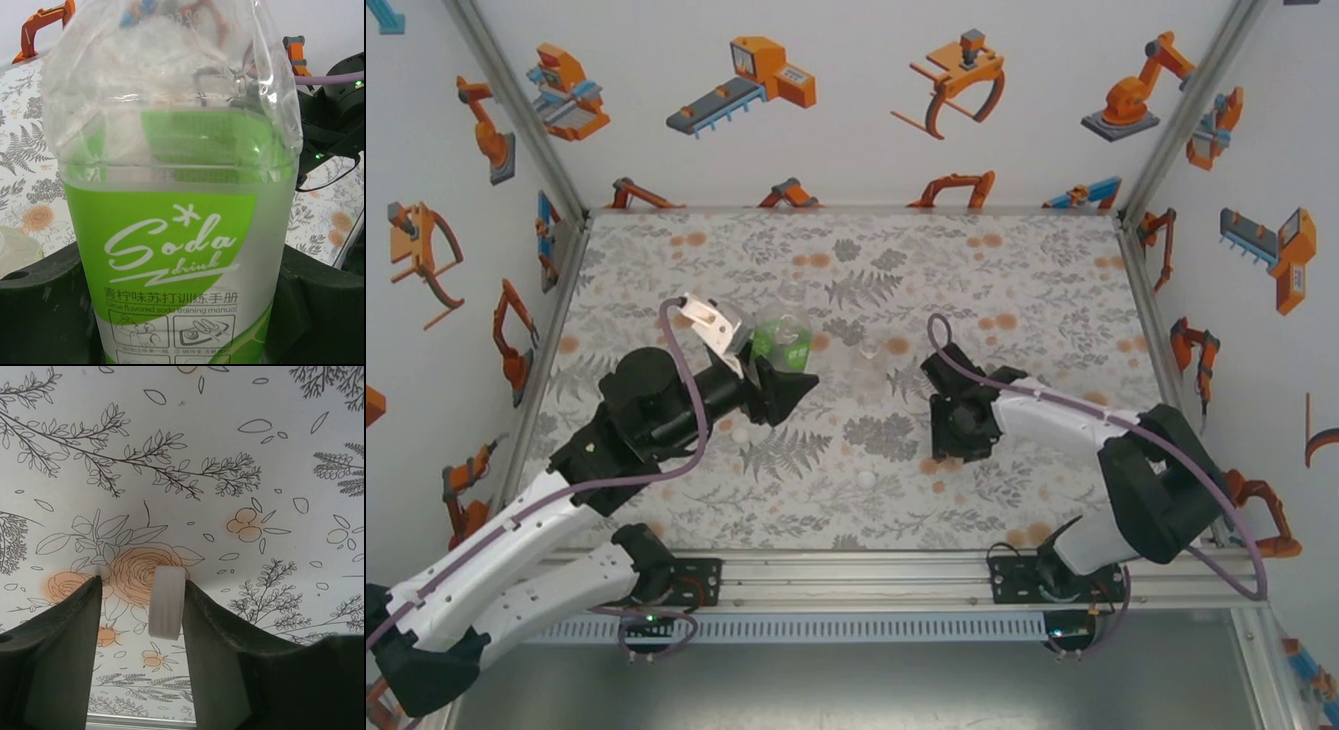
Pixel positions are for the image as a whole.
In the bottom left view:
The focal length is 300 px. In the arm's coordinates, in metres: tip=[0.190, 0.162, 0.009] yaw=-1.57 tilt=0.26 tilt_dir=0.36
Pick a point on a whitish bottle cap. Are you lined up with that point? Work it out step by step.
Whitish bottle cap: pixel (167, 601)
Spot straight below the gripper: (140, 583)
Gap right in the image ≈ 0.014 m
Gap up in the image ≈ 0.007 m (measured parallel to the ground, though from here the point appears below the landing spot)
Image right, in the arm's axes = (cos(yaw), sin(yaw)) = (cos(-1.57), sin(-1.57)) = (0.001, -1.000)
Image up, in the arm's axes = (-sin(yaw), cos(yaw)) = (1.000, 0.001)
Move = gap right × image right + gap up × image up = 0.014 × (0.001, -1.000) + 0.007 × (1.000, 0.001) = (0.007, -0.014) m
Goal = tip + move = (0.190, 0.162) + (0.007, -0.014) = (0.197, 0.148) m
Length of the move = √(0.007² + (-0.014)²) = 0.016 m
Lined up (within 0.02 m)? 0.016 < 0.02, so yes
